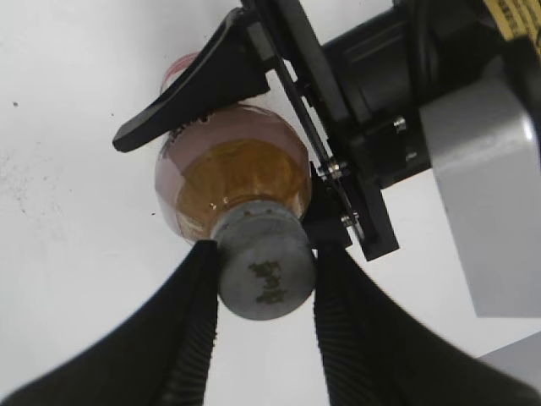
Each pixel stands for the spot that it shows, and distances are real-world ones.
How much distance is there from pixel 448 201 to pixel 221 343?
35.9cm

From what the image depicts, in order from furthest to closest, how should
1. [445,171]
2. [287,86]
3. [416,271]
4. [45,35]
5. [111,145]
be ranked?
[416,271] > [111,145] > [45,35] > [287,86] > [445,171]

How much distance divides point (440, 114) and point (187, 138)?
8.8 centimetres

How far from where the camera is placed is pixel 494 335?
1.657 feet

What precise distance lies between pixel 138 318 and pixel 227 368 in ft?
1.25

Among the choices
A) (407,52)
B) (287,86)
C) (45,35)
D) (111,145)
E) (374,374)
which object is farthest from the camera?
(111,145)

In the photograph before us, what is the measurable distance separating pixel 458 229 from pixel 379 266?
32.3cm

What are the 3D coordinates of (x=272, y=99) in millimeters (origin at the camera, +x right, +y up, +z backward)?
(0, 66, -310)

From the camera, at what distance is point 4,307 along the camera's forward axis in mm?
337

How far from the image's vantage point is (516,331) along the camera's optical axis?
0.51 meters

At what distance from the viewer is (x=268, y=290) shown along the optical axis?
11.2cm

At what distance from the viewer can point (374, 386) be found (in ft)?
0.20

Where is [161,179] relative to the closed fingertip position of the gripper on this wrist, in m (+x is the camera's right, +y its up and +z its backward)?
(-0.039, 0.028, -0.030)

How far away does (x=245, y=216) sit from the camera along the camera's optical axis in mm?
119

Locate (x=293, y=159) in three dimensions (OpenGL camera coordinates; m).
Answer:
(0.008, 0.010, -0.150)

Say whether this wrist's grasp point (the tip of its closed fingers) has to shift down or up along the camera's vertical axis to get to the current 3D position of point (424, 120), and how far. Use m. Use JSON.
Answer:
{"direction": "up", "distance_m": 0.041}

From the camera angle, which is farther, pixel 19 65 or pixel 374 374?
pixel 19 65

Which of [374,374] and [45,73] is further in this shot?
[45,73]

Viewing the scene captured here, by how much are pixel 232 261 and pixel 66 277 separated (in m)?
0.28

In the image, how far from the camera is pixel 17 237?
0.32 meters

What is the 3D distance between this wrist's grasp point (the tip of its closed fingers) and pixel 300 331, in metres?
0.33

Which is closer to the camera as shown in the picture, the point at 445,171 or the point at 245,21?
the point at 445,171

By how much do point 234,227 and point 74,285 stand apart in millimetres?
284

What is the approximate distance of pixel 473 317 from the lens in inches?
18.97

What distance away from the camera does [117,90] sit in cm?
28.9

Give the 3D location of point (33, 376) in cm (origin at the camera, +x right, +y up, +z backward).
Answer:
(-21.4, -16.9, -37.3)

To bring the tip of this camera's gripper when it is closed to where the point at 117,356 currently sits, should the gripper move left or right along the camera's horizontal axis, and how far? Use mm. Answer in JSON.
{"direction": "left", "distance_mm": 24}
